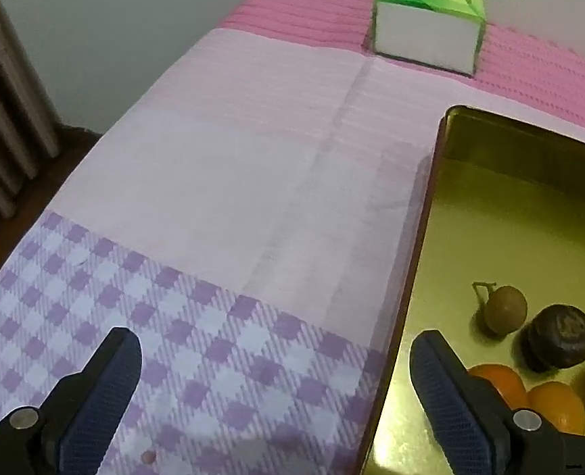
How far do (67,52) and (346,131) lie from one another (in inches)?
28.72

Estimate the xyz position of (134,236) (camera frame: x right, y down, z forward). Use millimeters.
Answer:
(-98, 0, 247)

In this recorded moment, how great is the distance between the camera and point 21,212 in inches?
36.52

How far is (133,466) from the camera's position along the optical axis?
6.85 inches

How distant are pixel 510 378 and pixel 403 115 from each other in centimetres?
20.8

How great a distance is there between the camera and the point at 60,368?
7.93 inches

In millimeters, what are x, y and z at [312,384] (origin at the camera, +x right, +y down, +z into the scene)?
(10, 73, 196)

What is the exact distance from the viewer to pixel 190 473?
0.567 feet

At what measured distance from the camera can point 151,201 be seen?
262mm

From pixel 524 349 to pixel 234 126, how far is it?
0.805ft

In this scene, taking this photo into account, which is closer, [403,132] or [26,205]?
[403,132]

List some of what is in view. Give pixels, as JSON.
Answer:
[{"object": "gold tin tray", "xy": [441, 197]}]

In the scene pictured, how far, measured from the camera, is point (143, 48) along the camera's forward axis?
63.6cm

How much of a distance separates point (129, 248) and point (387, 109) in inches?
8.36

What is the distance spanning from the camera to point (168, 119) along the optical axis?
1.002ft

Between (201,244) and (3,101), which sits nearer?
(201,244)

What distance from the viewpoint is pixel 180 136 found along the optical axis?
294mm

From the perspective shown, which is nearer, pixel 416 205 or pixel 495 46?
pixel 416 205
